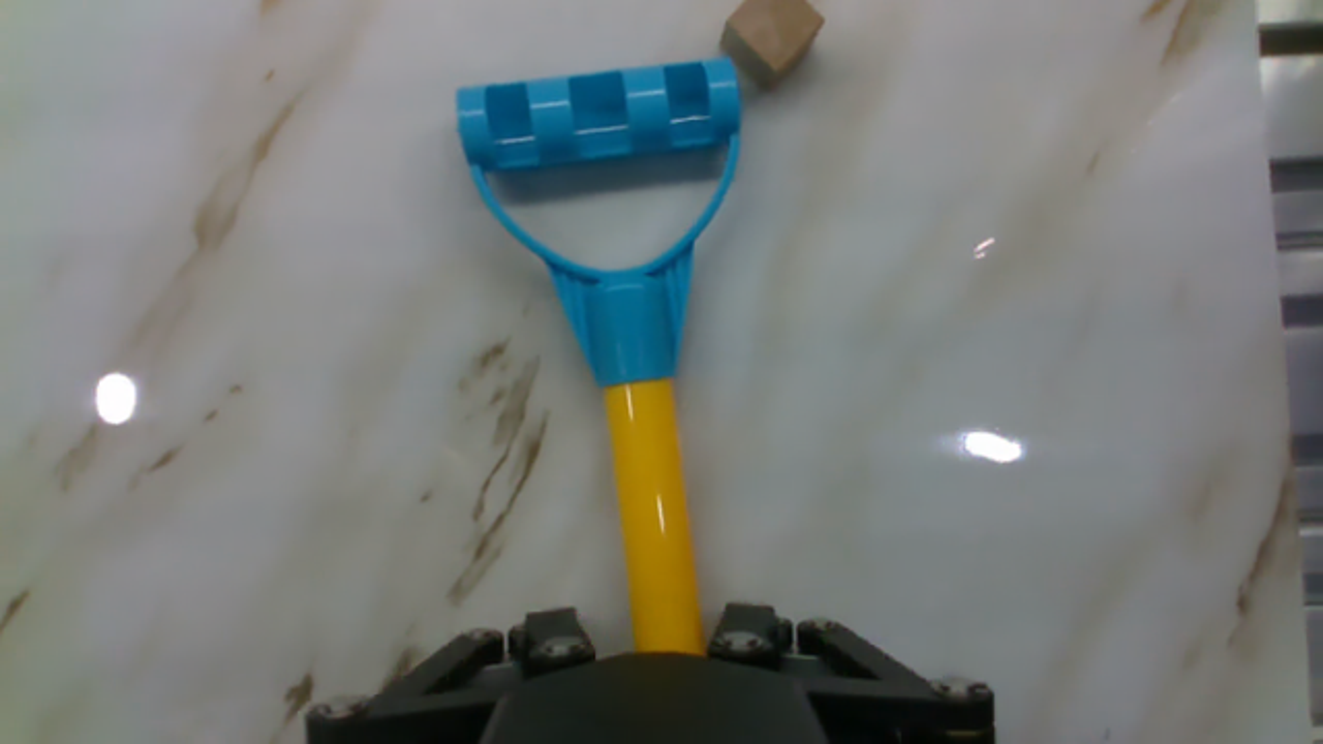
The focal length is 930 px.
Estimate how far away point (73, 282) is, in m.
0.263
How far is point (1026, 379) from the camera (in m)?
0.266
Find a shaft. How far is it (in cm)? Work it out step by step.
Location: (656, 507)
Edge pixels: (621, 523), (687, 515)
Size in pixels = √((687 − 621)² + (523 − 515)²) = 66 px
True size ≈ 1.7 cm
Depth = focal length × true size ÷ size in pixels = 930 × 1.7 ÷ 66 = 24.0 cm
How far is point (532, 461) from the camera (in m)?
0.264
